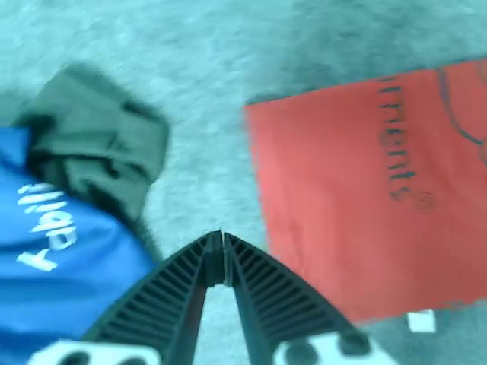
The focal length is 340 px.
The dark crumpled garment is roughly 8.5 cm across.
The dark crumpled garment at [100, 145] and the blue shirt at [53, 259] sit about 6.9 cm from each other.
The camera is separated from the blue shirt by 19.4 cm.
